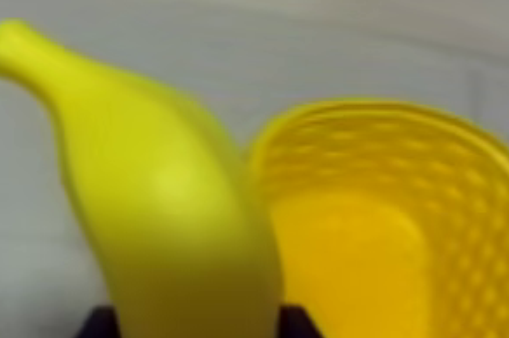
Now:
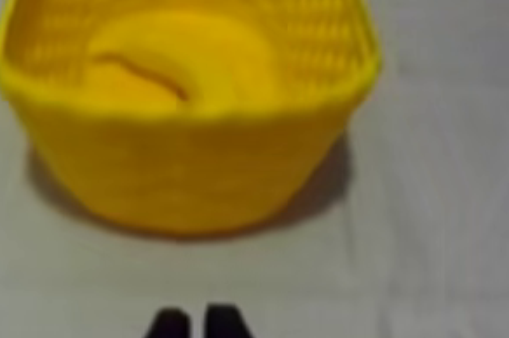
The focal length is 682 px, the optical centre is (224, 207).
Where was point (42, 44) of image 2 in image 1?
hidden
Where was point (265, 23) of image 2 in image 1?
[428, 222]
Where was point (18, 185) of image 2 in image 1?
out of view
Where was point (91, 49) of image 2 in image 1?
hidden
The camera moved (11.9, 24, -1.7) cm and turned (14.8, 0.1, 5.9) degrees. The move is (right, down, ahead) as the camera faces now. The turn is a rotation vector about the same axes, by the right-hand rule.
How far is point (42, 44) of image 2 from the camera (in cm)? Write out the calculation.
In image 1: hidden, so can't triangulate
Estimated depth ~ 37.0 cm
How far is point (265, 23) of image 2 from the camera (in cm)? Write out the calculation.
In image 1: (428, 222)
Lens distortion: too large to triangulate
Estimated depth ~ 45.9 cm
